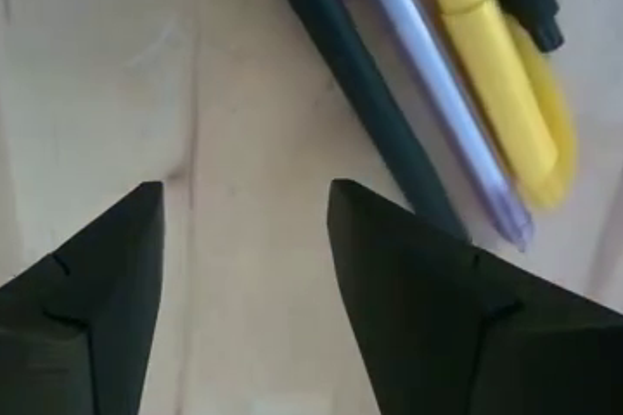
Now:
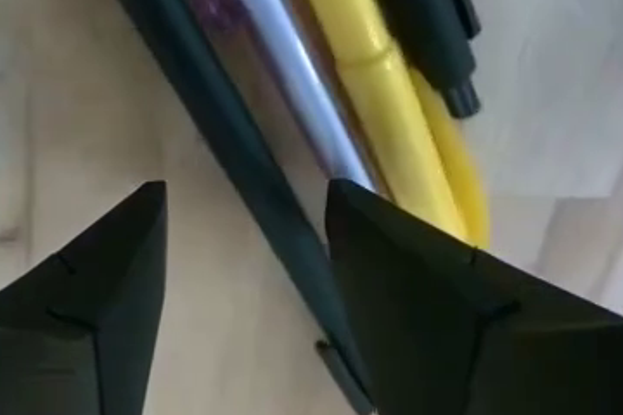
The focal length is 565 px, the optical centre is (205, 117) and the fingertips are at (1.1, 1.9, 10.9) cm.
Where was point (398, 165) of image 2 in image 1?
[497, 93]
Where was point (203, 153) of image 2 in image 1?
[336, 94]
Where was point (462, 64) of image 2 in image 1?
[547, 6]
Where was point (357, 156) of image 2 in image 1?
[458, 92]
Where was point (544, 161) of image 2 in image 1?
[622, 89]
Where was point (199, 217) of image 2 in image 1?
[331, 148]
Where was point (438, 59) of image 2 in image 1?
[526, 3]
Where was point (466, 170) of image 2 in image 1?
[554, 96]
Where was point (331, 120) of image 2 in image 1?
[436, 63]
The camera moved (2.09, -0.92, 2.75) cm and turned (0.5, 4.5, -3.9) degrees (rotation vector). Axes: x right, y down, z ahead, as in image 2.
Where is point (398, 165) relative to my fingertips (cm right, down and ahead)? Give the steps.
Match in image 1: (497, 93)
Lens distortion: small
Corrected for the turn = (497, 93) rotated by (-0.5, -4.5, 3.9) degrees = (444, 116)
Parallax in y = 116 − 165 = -49 px
Pixels from centre = 116 − 117 = -1 px
Depth = (focal length × move down − pixels from centre × move ahead) / parallax = (565 × (-0.92) − (-1) × 2.75) / (-49) = (-519.8 − (-2.75)) / (-49) = -517.05 / (-49) = 10.6 cm
Right of the camera = (x − centre x) × depth / focal length = (398 − 205) × 10.6 / 565 = 3.6 cm
Down from the camera = (y − centre y) × depth / focal length = (165 − 117) × 10.6 / 565 = 0.9 cm
Offset = (right, down, depth) − fingertips = (3.6, 0.9, 10.6) − (1.1, 1.9, 10.9) = (2.5, -1.0, -0.3) cm
Would closing now pinch that exact spot? maybe
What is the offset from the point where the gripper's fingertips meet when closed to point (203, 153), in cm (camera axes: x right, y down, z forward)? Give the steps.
Match in image 1: (336, 94)
Lens distortion: small
Corrected for the turn = (336, 94) rotated by (-0.5, -4.5, 3.9) degrees = (291, 107)
Parallax in x = 291 − 203 = 88 px
Pixels from centre = 291 − 205 = 86 px
Depth = (focal length × move right − pixels from centre × move ahead) / parallax = (565 × 2.09 − 86 × 2.75) / 88 = (1180.85 − 236.5) / 88 = 944.35 / 88 = 10.7 cm
Right of the camera = (x − centre x) × depth / focal length = (203 − 205) × 10.7 / 565 = 0.0 cm
Down from the camera = (y − centre y) × depth / focal length = (153 − 117) × 10.7 / 565 = 0.7 cm
Offset = (right, down, depth) − fingertips = (0.0, 0.7, 10.7) − (1.1, 1.9, 10.9) = (-1.1, -1.2, -0.2) cm
Would closing now pinch that exact spot? maybe
